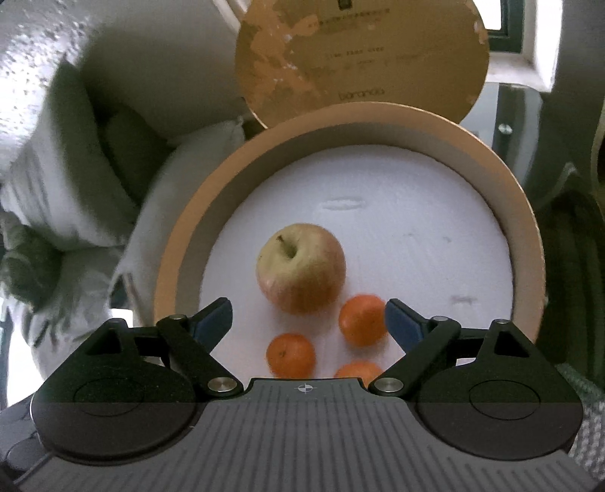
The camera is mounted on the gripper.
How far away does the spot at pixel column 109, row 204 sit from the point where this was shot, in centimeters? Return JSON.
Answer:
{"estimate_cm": 49.6}
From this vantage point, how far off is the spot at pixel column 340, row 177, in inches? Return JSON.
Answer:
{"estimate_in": 11.5}
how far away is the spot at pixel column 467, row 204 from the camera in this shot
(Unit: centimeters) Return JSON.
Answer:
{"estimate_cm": 23.2}
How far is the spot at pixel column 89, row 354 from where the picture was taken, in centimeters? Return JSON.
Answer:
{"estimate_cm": 6.2}
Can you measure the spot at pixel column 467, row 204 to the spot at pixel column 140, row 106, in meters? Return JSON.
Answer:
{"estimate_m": 0.651}
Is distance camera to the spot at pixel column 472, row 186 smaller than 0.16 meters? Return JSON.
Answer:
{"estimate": false}
